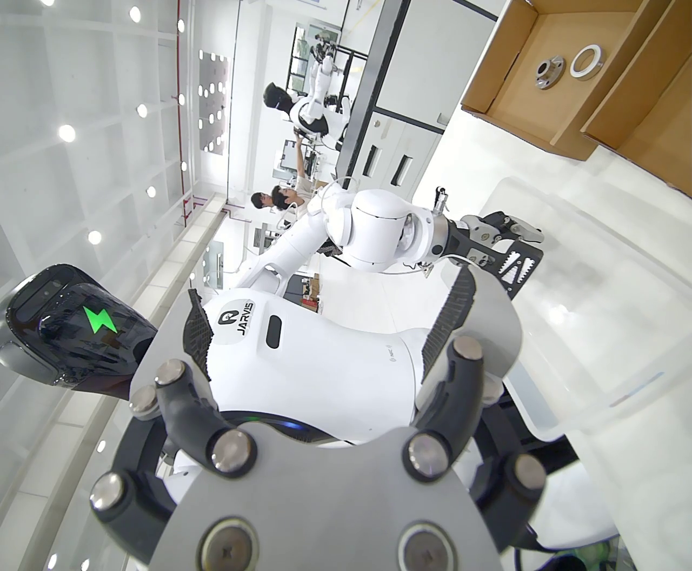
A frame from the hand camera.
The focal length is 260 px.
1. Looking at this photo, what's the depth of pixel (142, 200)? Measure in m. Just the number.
4.34
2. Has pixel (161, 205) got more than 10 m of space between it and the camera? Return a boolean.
false
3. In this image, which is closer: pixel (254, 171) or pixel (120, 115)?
pixel (120, 115)
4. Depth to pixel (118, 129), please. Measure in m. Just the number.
3.52
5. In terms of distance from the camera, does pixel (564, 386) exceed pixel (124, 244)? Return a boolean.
false
